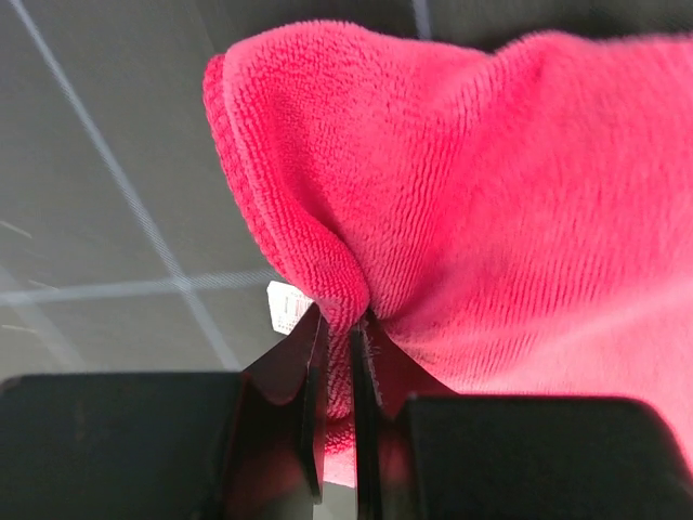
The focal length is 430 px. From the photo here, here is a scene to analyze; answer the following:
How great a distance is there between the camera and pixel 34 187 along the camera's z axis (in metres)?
0.157

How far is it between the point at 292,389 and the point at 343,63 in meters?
0.070

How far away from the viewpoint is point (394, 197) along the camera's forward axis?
0.104 meters

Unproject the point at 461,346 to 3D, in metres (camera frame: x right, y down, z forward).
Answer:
(0.033, 0.025, 0.122)

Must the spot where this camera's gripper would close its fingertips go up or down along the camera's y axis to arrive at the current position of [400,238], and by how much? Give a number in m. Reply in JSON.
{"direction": "up", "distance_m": 0.023}

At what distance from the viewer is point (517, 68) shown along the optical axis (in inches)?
3.45

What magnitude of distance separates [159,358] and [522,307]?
0.557 ft

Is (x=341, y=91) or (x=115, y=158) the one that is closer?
(x=341, y=91)

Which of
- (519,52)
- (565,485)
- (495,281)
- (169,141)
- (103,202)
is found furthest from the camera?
(103,202)

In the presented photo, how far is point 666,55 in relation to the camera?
3.32 inches

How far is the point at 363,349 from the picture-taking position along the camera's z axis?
0.099 m

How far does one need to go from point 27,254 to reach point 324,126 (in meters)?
0.159

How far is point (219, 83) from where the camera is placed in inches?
3.95

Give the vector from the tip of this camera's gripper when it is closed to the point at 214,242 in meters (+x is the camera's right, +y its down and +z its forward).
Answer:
(-0.044, -0.024, 0.001)

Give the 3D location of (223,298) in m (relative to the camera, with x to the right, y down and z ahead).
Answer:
(-0.049, 0.015, 0.167)

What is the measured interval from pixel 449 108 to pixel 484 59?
0.041 feet

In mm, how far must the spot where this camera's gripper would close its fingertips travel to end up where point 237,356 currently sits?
65

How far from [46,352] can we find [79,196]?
0.419ft

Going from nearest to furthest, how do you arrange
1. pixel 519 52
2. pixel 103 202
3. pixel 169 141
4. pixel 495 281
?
pixel 519 52, pixel 495 281, pixel 169 141, pixel 103 202

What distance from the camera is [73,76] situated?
125 mm

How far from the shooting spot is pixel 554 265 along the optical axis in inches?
4.02

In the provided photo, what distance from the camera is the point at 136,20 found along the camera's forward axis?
11.0 cm

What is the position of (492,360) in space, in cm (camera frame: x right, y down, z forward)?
(4.2, 2.9, 12.2)

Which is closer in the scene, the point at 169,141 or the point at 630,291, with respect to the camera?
the point at 630,291

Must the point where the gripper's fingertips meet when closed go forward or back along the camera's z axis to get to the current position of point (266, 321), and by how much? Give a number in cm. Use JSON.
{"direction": "forward", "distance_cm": 1.9}

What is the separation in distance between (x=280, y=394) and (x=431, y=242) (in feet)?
0.200

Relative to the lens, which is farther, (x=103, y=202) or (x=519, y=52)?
(x=103, y=202)
